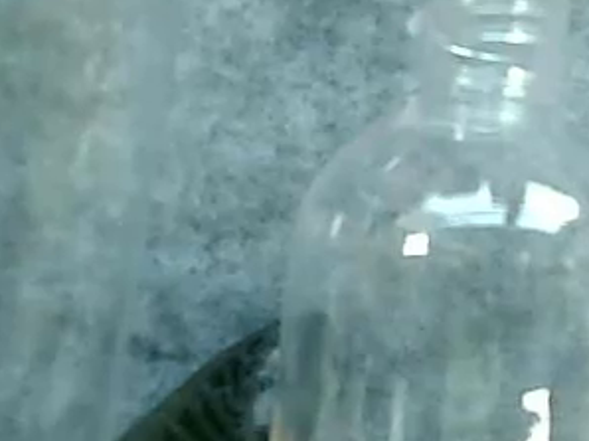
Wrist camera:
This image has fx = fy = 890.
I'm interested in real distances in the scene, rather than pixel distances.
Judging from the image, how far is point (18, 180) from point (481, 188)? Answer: Roughly 6.2 cm.
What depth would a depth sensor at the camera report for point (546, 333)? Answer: Roughly 11.9 cm.
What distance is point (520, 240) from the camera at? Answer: Roughly 11.9 cm.
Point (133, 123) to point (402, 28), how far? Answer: Roughly 4.0 cm.
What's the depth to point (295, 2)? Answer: Roughly 12.9 cm.
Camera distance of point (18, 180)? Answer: Roughly 12.8 cm.
